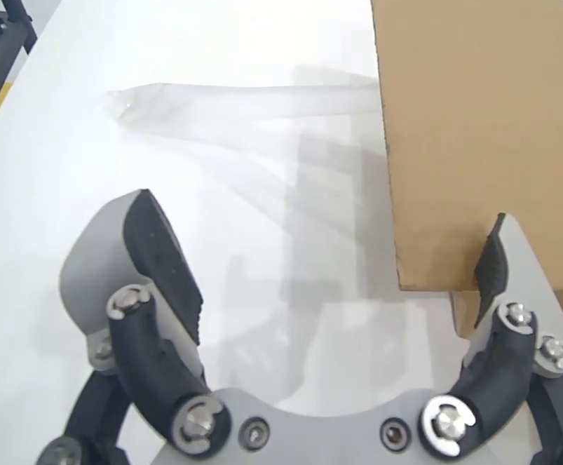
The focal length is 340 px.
Where along the depth axis is the white table @ (78, 178), counting from the camera, in cm? Leave out the unit.
24.0
The spot at (163, 5) vs the spot at (292, 262), which is nearer the lens?
spot at (292, 262)
The spot at (445, 117) and the spot at (322, 308): which of them is farther from the lens?
spot at (322, 308)
Could you work out the distance between the white table @ (78, 178) and the spot at (66, 126), in cm? Leave out the unit.
4.4
the spot at (66, 126) or the spot at (388, 104) nearer to camera
spot at (388, 104)
Estimate depth: the spot at (132, 426). Answer in cm. Leave out the unit.
20.6
I need the actual distance from the spot at (445, 117) to the spot at (322, 308), not the on-screen one. Answer in cm. Leave out the unit.
15.4
